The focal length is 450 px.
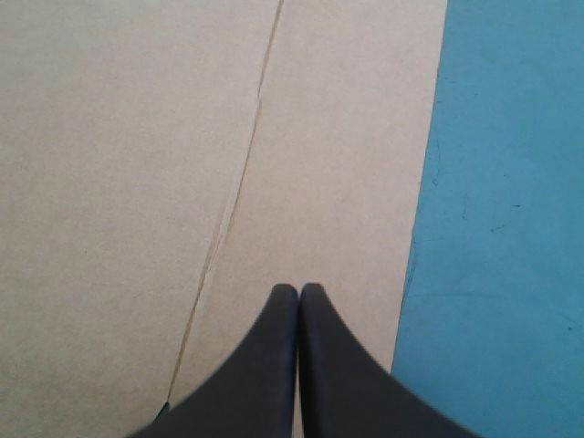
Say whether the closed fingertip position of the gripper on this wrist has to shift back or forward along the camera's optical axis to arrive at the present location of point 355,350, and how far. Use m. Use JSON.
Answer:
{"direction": "back", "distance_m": 0.037}

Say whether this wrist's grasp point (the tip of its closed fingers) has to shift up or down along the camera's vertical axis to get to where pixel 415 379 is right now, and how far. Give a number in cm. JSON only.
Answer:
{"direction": "down", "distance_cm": 5.3}

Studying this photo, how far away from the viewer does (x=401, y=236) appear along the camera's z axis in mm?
235

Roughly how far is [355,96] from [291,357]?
20.3 cm

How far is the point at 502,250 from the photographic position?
231 millimetres

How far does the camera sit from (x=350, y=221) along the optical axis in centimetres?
23.8

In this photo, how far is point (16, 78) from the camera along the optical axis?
0.904ft

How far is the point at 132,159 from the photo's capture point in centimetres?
25.5

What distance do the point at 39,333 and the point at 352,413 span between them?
0.691 feet

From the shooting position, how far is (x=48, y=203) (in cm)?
24.8

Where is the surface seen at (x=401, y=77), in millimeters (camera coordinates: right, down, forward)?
(65, -71, 267)

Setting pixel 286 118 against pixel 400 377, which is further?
pixel 286 118

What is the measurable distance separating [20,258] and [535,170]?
0.277 meters

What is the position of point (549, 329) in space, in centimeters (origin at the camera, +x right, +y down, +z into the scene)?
(12.4, 6.3, 21.7)

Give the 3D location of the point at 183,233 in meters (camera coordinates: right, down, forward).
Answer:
(-0.057, 0.019, 0.239)

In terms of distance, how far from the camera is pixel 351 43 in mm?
275

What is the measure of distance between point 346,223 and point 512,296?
0.289 feet

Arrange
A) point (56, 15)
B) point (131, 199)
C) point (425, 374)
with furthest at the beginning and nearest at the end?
point (56, 15)
point (131, 199)
point (425, 374)

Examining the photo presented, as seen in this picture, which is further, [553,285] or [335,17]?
[335,17]

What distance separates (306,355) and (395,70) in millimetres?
214

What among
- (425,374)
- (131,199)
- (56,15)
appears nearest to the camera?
(425,374)

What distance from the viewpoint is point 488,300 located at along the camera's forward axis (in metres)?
0.223

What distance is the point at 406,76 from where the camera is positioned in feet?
0.876

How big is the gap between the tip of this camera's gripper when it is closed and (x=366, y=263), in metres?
0.114

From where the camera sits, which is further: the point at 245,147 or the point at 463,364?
the point at 245,147

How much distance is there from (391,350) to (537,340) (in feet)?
0.227

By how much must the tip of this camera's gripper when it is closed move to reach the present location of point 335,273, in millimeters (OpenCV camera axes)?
(21, 6, 106)
